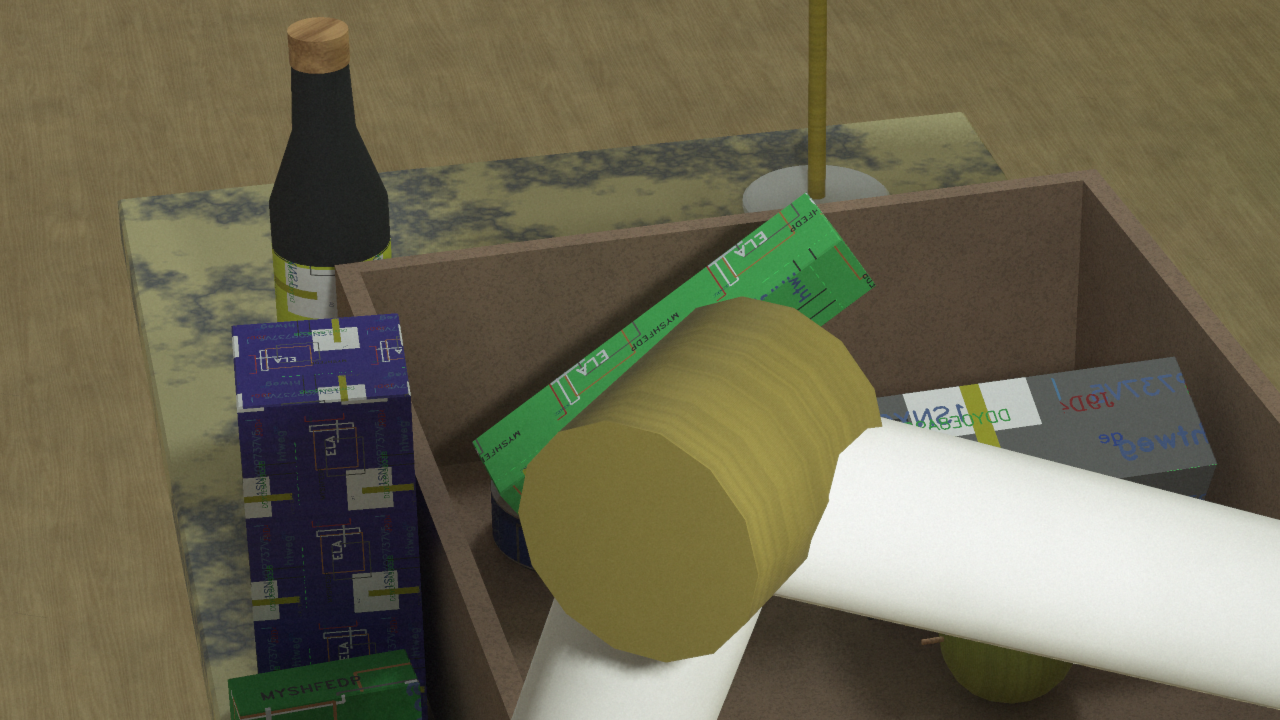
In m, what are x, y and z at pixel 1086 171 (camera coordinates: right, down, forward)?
(0.231, -0.098, 1.930)

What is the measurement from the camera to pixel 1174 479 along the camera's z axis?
1736 millimetres

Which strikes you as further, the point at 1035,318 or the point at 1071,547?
the point at 1035,318

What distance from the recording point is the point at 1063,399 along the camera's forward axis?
1749 mm

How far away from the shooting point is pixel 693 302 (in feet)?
5.82

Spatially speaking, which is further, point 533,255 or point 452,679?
point 533,255

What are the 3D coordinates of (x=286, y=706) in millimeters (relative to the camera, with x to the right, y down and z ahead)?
(-152, 149, 1598)

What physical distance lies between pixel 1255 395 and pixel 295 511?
1.481ft

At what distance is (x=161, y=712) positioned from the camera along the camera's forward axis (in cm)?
305.0

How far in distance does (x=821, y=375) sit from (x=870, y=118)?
9.679ft

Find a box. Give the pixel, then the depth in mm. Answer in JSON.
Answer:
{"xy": [329, 491], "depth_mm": 1601}

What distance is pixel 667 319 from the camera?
1.77 meters

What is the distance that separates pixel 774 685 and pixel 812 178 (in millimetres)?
498

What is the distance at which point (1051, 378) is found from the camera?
5.760 feet

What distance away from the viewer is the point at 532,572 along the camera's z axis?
181.7cm

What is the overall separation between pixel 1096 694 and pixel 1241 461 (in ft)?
0.44

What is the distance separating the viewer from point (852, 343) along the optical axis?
6.343 ft

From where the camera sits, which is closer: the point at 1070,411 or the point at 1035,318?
the point at 1070,411
